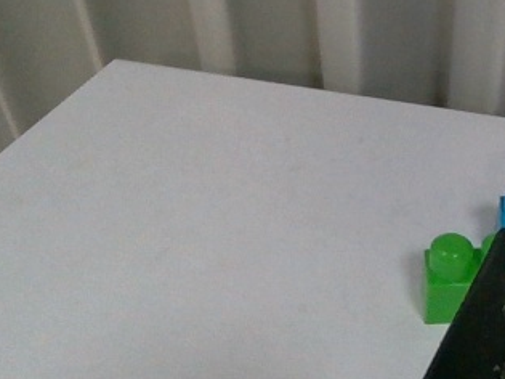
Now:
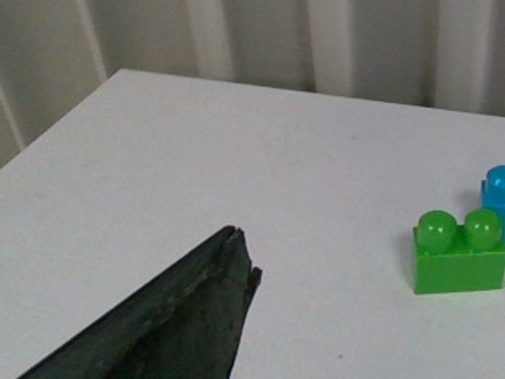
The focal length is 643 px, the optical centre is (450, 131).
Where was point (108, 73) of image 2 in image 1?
[102, 62]
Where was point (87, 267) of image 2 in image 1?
[67, 284]
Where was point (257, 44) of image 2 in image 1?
[260, 35]
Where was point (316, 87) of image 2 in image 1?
[322, 81]
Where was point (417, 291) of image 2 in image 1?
[428, 320]
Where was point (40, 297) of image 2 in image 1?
[14, 319]
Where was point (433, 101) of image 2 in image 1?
[447, 98]
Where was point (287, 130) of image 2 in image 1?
[290, 131]
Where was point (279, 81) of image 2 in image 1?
[284, 74]
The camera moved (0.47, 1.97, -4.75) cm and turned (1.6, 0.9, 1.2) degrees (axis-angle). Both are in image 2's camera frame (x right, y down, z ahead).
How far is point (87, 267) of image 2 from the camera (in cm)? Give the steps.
Match in image 1: (67, 284)
Lens distortion: small
Corrected for the turn = (67, 284) rotated by (-1.6, -0.9, -1.2) degrees = (54, 313)
Parallax in y = 313 - 267 = 46 px
Pixels from centre = 313 - 131 = 182 px
Depth = (focal length · move down - pixels from centre · move ahead) / parallax = (643 · 1.97 - 182 · (-4.75)) / 46 = (1266.71 - (-864.5)) / 46 = 2131.21 / 46 = 46.3 cm
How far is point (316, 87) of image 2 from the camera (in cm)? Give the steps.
Match in image 1: (322, 81)
Lens distortion: small
Corrected for the turn = (322, 81) rotated by (-1.6, -0.9, -1.2) degrees = (311, 102)
Parallax in y = 102 - 87 = 15 px
Pixels from centre = 102 - 131 = -29 px
Depth = (focal length · move down - pixels from centre · move ahead) / parallax = (643 · 1.97 - (-29) · (-4.75)) / 15 = (1266.71 - 137.75) / 15 = 1128.96 / 15 = 75.3 cm
